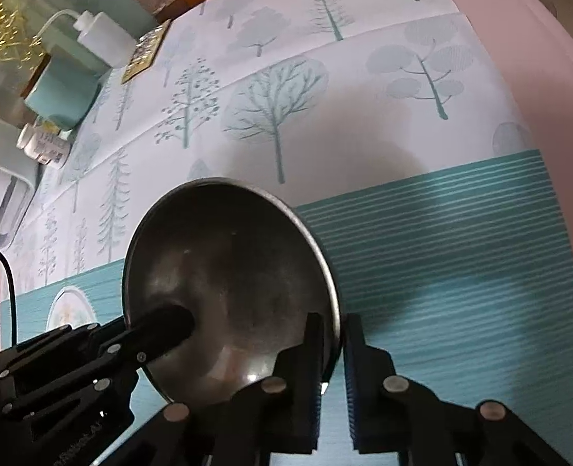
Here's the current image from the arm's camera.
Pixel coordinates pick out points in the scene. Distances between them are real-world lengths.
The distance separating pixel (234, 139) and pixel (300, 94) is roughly 6.5 centimetres.
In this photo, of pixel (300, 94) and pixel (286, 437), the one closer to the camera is pixel (286, 437).
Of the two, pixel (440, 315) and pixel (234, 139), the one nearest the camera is pixel (440, 315).
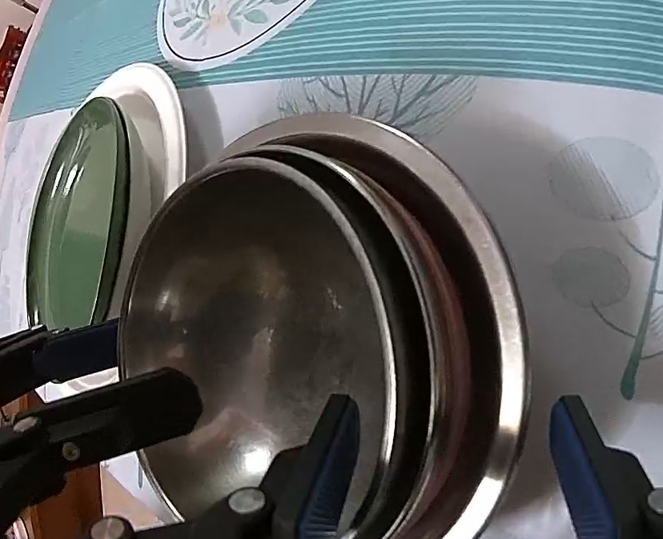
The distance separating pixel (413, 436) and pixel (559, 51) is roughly 14.1 centimetres.
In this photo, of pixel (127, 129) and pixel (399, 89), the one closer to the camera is pixel (399, 89).
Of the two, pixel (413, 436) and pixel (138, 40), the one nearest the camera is pixel (413, 436).
